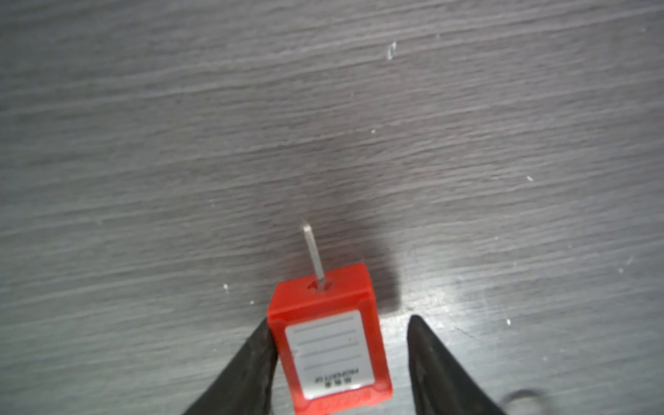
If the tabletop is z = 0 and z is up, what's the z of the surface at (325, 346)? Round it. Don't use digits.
One inch.

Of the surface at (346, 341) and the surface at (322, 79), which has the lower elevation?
The surface at (322, 79).

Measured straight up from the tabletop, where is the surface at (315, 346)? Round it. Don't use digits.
One inch.

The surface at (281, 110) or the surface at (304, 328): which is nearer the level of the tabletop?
The surface at (281, 110).

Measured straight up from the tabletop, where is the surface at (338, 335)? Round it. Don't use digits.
One inch.

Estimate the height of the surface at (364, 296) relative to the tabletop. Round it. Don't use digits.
One inch.

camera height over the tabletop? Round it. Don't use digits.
Four inches.

